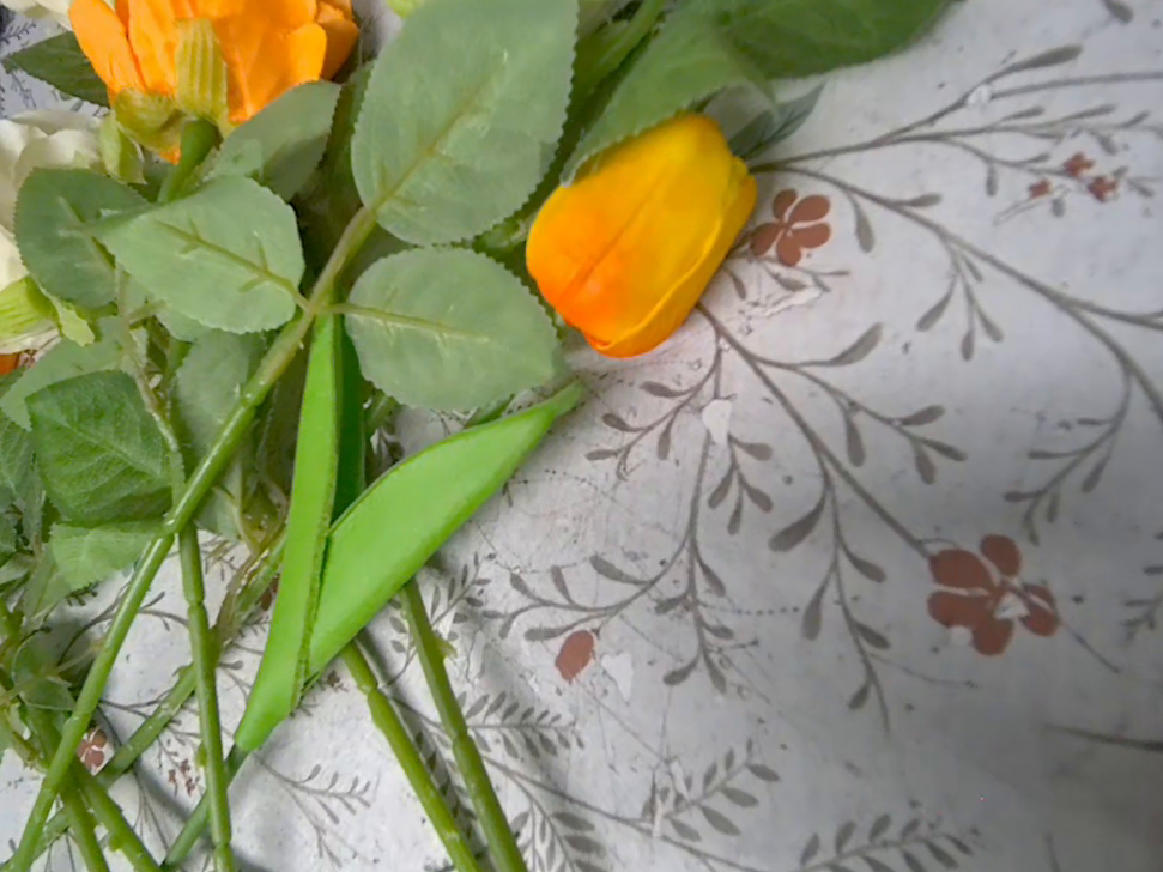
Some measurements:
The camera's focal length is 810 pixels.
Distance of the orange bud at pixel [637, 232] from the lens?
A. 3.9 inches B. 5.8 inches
B. 5.8 inches
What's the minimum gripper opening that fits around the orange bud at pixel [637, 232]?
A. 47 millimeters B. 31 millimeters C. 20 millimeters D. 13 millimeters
B. 31 millimeters
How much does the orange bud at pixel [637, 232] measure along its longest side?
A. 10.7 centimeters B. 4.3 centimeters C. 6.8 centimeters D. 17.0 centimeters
B. 4.3 centimeters
